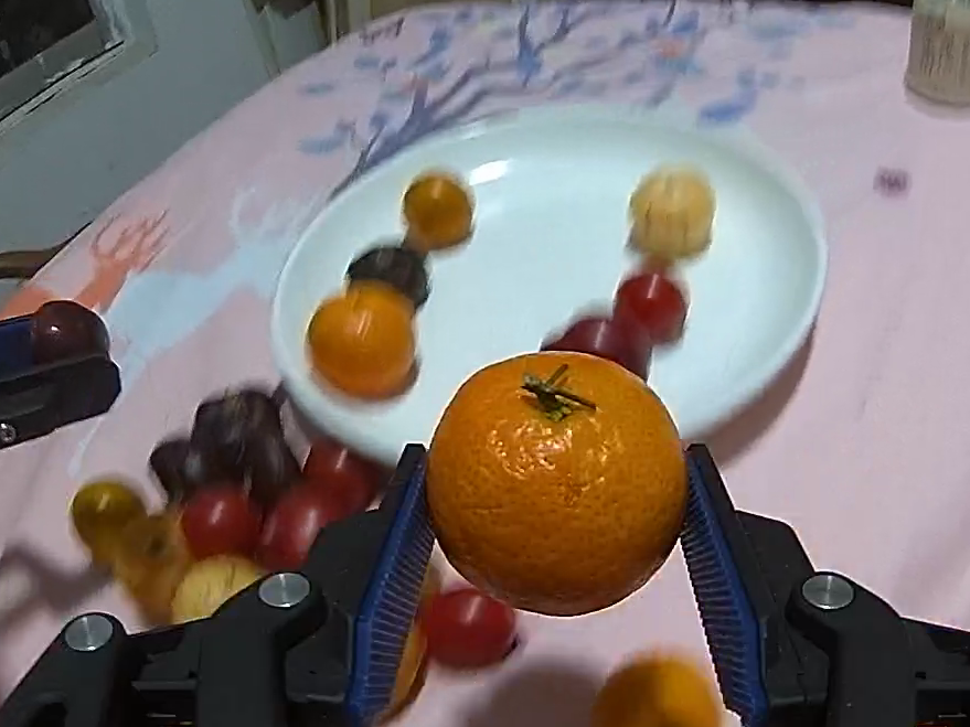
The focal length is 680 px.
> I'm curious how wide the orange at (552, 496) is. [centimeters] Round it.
~4 cm
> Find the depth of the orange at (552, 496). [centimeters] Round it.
~10 cm
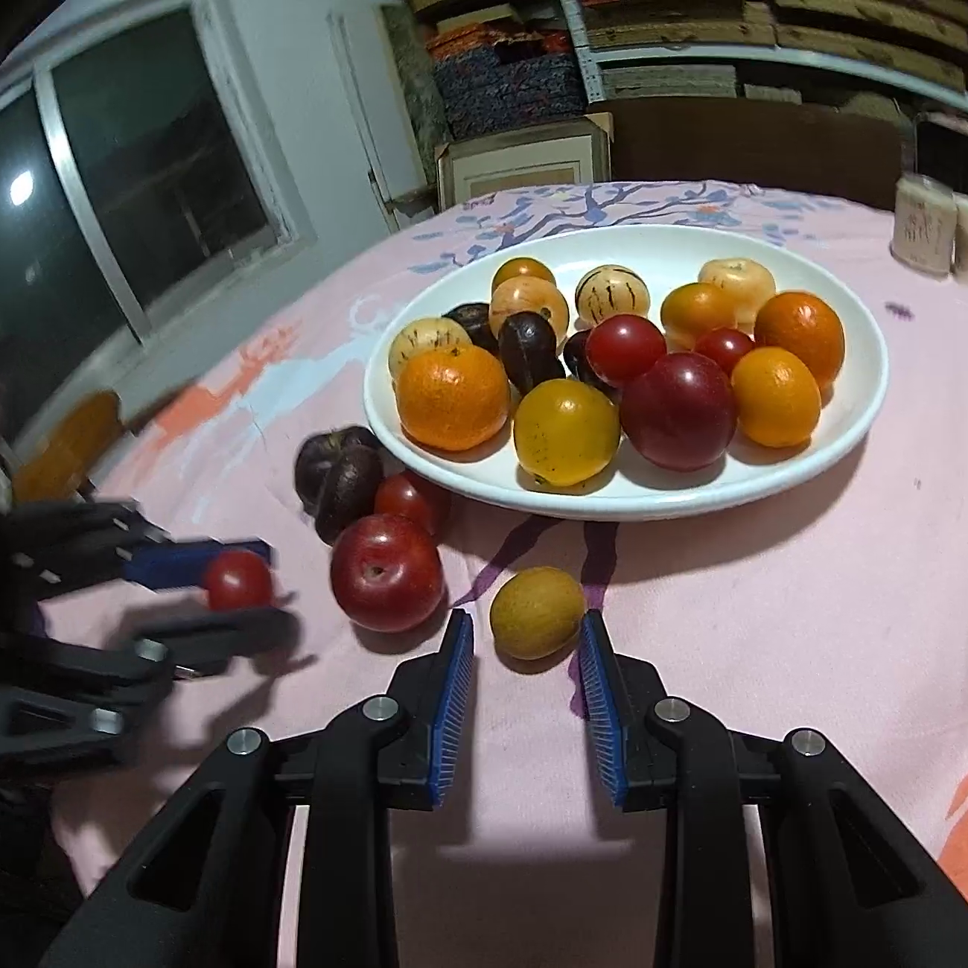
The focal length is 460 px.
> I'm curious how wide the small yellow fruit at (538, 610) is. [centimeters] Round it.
~3 cm
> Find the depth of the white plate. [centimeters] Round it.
~27 cm
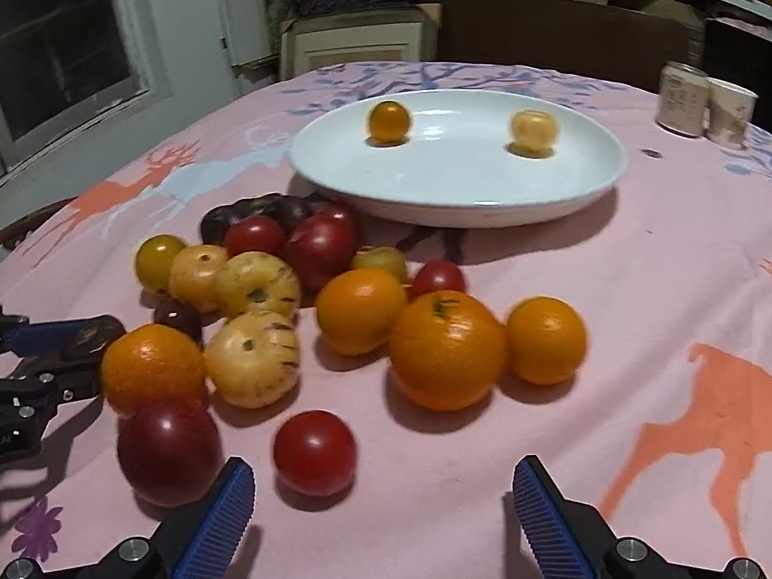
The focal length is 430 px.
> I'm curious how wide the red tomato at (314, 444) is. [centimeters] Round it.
~3 cm
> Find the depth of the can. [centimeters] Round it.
~35 cm
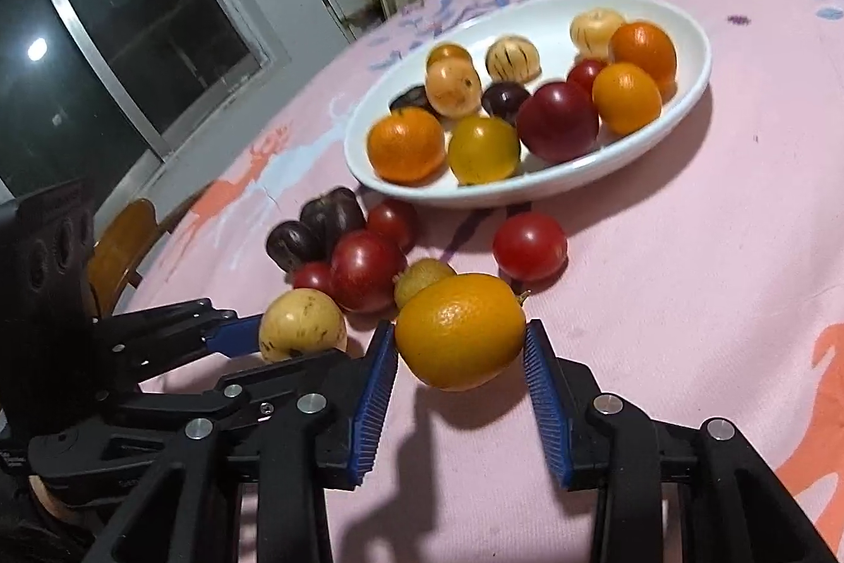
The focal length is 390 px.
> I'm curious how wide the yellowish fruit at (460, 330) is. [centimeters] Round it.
~4 cm
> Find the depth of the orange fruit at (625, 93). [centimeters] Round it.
~17 cm
